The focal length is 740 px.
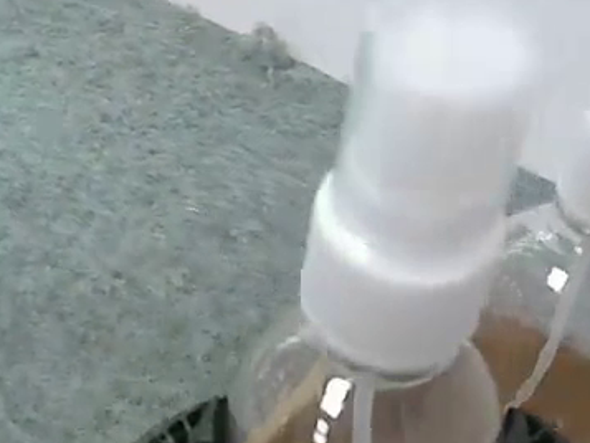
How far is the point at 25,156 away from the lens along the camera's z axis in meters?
0.325

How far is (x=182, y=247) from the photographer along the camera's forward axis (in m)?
0.290

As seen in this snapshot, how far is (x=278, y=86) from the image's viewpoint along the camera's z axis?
40.6 centimetres

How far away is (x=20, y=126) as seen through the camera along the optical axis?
0.343 meters

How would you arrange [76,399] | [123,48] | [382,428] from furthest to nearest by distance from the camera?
[123,48] > [76,399] > [382,428]

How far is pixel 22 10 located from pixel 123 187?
186 millimetres

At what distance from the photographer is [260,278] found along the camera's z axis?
0.281 meters

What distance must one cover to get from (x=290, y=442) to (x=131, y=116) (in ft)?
0.926

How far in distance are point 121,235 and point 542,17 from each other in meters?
0.195

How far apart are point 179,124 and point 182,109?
0.015 m

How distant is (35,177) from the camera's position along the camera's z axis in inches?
12.34

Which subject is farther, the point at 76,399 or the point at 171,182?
the point at 171,182

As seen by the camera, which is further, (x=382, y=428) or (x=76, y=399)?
(x=76, y=399)

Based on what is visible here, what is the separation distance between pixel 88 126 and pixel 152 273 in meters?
0.108

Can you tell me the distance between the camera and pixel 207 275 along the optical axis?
27.8 centimetres

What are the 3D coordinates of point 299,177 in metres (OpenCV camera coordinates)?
(0.002, -0.020, 0.338)

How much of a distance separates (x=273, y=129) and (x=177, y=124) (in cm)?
4.6

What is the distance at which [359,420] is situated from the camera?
0.103m

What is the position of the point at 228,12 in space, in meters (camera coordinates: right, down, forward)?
(-0.037, -0.119, 0.436)

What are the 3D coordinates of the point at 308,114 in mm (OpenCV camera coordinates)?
(7, -54, 386)

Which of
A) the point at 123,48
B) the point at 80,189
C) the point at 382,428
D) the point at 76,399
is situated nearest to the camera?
the point at 382,428

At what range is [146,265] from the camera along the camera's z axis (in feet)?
0.912

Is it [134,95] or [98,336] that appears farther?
[134,95]
